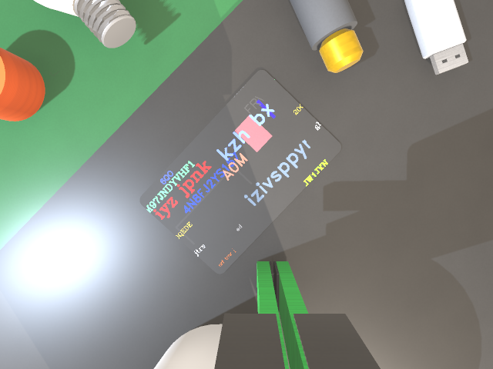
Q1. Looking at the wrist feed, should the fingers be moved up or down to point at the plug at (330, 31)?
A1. up

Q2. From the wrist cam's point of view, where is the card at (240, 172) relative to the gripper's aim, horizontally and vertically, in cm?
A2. 1.5 centimetres left, 5.1 centimetres up

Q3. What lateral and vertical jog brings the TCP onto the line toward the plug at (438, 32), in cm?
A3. 7.1 centimetres right, 11.3 centimetres up

